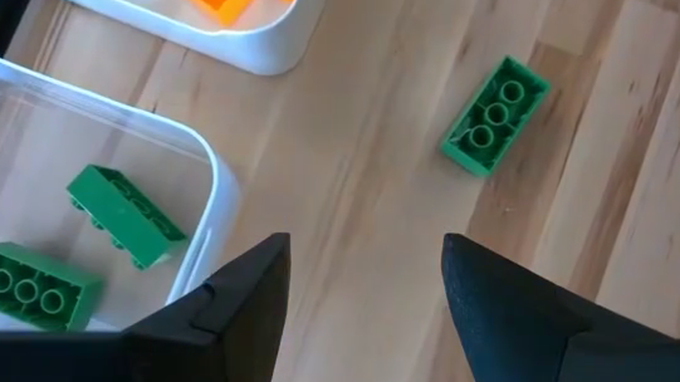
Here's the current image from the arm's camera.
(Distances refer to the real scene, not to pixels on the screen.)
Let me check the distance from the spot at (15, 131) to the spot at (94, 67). 6.4 centimetres
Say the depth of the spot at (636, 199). I'd say 25.3 centimetres.
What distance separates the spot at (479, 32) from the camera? It's 26.0 centimetres away.
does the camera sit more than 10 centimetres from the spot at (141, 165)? yes
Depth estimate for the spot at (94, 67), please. Its depth is about 25.9 centimetres.
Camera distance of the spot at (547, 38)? About 26.0 centimetres.
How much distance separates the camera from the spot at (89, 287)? Somewhere near 23.2 centimetres.
